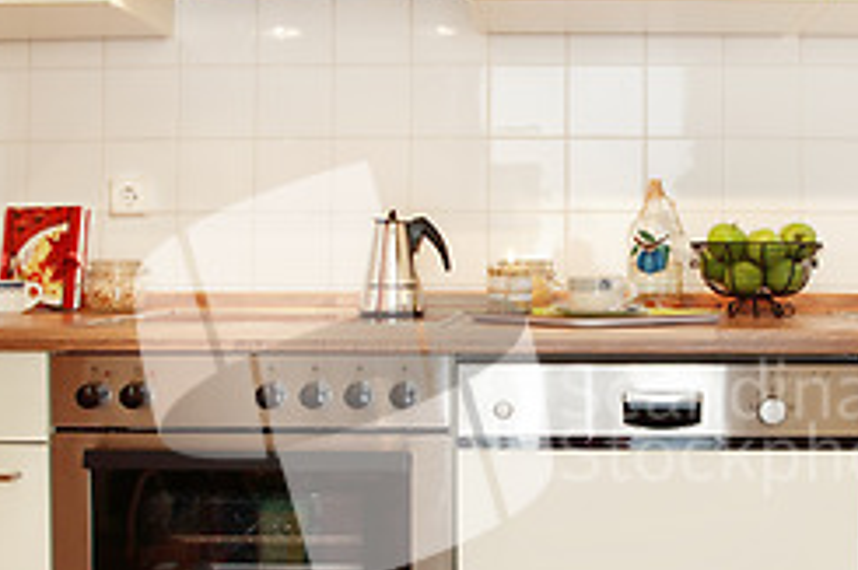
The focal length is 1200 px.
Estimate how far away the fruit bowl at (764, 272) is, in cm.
215.0
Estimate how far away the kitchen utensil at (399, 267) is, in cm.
223.2
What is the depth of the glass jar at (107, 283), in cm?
239.3
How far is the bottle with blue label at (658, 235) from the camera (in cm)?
230.3
